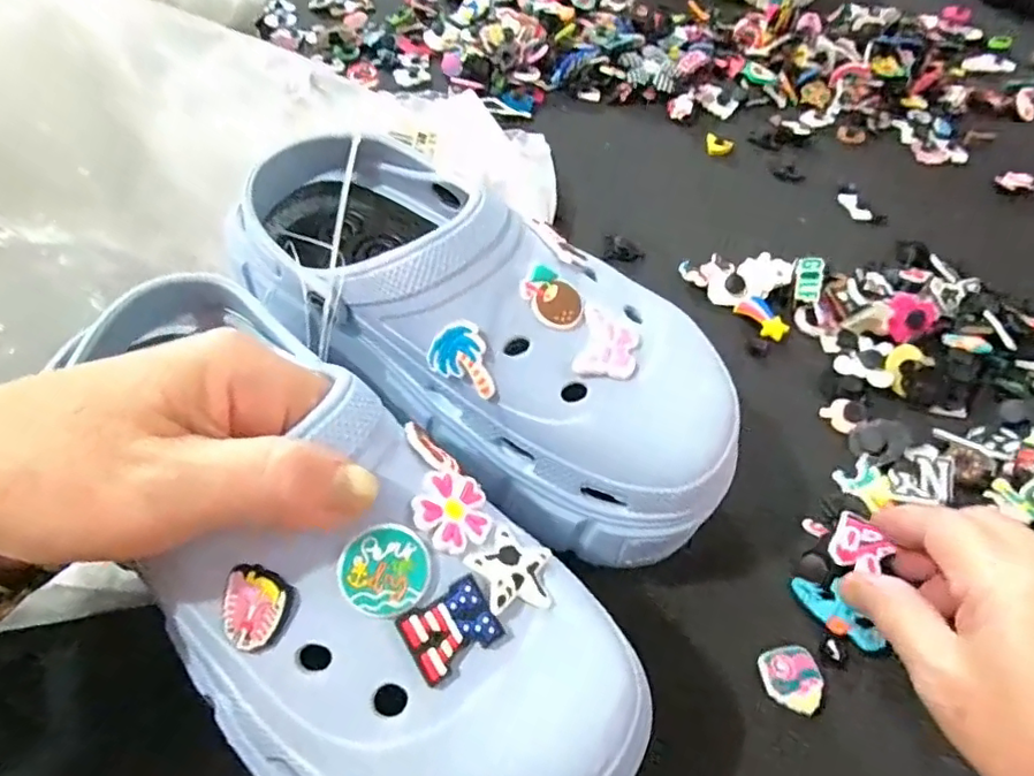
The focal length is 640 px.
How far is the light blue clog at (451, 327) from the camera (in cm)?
25.9
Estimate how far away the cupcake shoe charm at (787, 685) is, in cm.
25.7
